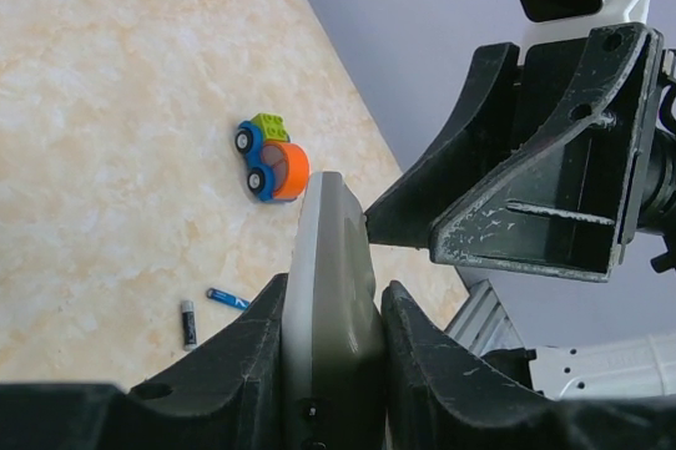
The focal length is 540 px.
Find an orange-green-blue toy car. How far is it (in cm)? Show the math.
Pixel: (278, 163)
Endpoints: (259, 113), (286, 201)
Apparent size = √((286 - 259)² + (201 - 113)²) = 92 px
True size ≈ 10.2 cm
Depth = focal length · true size / apparent size = 540 · 10.2 / 92 = 59.9 cm
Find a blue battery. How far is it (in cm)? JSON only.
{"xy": [216, 294], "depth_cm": 49.7}
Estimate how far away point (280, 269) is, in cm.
57.7
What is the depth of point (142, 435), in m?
0.042
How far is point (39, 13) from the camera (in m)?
0.479
